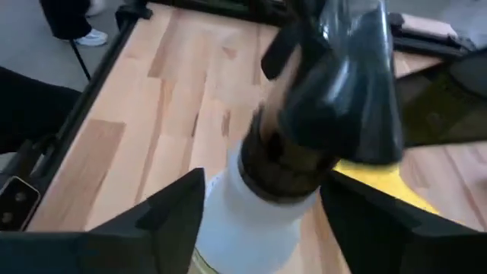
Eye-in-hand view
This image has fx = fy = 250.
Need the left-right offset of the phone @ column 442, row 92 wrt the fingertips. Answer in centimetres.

Approximately 14.8 cm right.

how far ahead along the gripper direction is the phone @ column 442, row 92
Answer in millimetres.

It's 97 mm.

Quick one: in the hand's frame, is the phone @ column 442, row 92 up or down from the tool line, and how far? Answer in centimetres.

It's 2.2 cm up in the gripper's frame.

